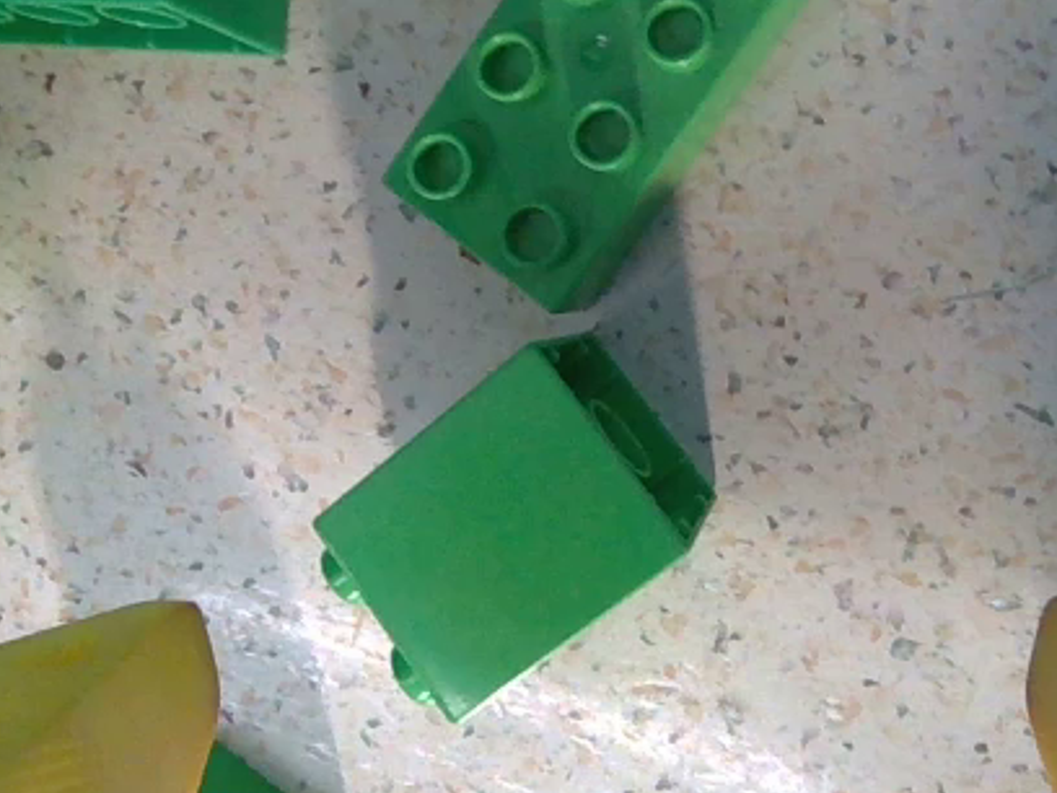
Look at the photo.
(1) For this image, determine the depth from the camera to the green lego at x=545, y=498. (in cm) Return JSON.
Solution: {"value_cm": 12.3}
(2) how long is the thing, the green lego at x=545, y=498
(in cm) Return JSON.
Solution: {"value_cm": 4.7}
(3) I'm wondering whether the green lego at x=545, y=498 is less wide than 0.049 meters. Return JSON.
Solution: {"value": true}
